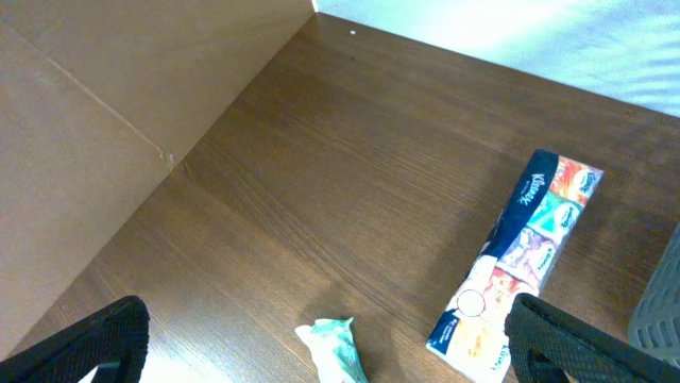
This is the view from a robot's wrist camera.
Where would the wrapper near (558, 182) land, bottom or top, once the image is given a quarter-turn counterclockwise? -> top
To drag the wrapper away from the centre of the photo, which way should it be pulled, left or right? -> right
